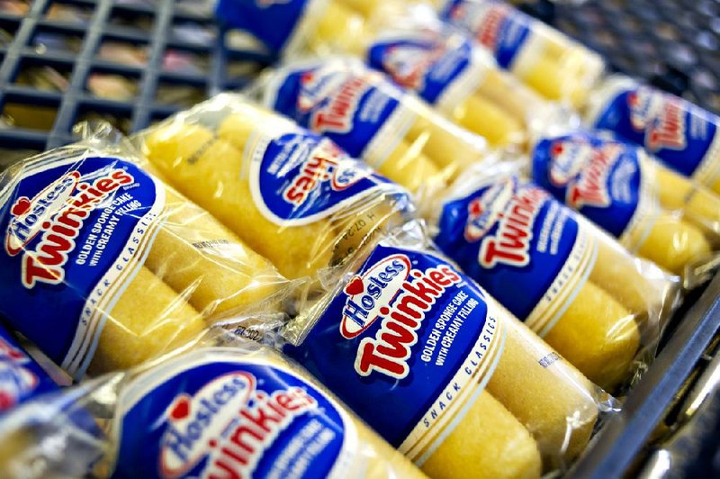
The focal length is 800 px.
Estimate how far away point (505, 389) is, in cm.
26.2
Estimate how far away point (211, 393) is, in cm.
23.7
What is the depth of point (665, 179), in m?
0.35
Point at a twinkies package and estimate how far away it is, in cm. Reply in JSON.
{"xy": [274, 183], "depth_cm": 29.9}
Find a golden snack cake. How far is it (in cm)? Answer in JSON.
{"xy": [443, 367], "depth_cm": 25.6}
